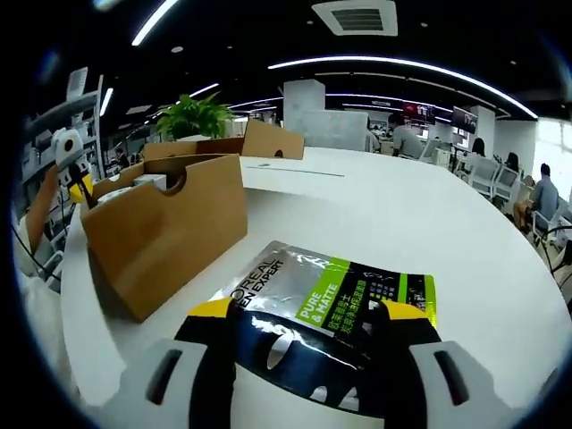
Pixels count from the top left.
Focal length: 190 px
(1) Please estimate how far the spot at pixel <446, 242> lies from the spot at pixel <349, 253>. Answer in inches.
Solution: Roughly 5.2 in in a straight line.
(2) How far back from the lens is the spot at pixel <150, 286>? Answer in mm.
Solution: Close to 97 mm.
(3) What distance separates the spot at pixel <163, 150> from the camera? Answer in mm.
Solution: The depth is 313 mm.
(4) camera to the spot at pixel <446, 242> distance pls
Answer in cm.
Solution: 18.1 cm or so.
